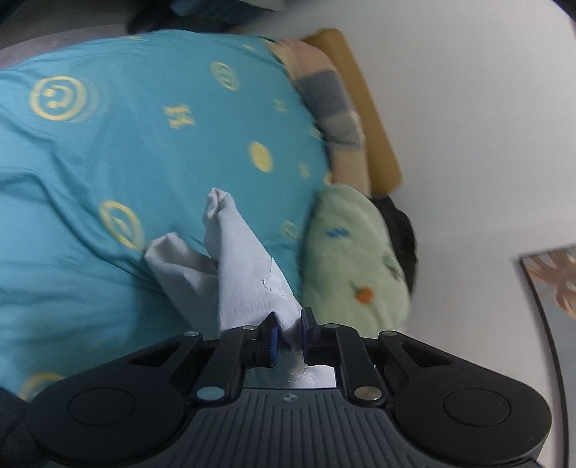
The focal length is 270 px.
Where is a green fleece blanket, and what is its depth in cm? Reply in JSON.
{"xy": [355, 285], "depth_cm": 56.7}
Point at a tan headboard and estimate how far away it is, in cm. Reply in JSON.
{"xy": [382, 165], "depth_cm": 115.9}
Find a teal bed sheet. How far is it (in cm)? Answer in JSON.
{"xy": [118, 135], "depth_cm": 27.4}
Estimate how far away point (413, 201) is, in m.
1.303
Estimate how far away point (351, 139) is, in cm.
87.2
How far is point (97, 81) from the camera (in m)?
0.235
